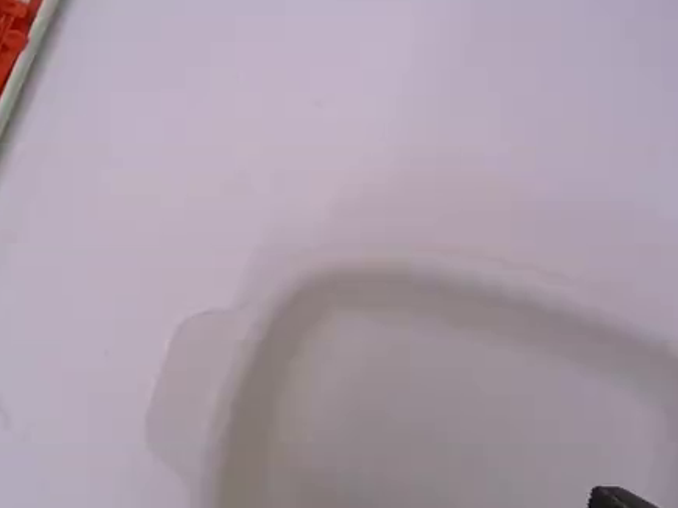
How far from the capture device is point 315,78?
0.297 meters

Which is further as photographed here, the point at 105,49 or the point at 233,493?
the point at 105,49

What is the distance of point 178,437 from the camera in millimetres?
211

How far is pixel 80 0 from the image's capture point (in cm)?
31.1

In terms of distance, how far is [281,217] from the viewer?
277 mm

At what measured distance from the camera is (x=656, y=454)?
24.5 centimetres

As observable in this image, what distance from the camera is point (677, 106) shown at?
291 mm

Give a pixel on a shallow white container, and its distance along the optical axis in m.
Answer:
(459, 438), 0.249 m

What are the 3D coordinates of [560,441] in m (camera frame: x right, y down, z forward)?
(0.089, 0.076, 0.248)

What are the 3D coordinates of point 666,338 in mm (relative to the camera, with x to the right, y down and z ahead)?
(135, 36, 261)

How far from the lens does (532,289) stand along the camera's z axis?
0.874ft

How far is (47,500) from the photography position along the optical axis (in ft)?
0.797

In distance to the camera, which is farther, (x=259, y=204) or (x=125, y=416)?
(x=259, y=204)

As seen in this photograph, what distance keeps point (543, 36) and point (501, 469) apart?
0.198 metres

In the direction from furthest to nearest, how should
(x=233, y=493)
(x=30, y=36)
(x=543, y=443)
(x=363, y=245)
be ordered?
(x=30, y=36)
(x=363, y=245)
(x=543, y=443)
(x=233, y=493)

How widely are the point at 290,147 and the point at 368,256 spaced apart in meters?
0.063

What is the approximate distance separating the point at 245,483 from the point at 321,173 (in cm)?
14.0

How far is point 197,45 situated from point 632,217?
216mm
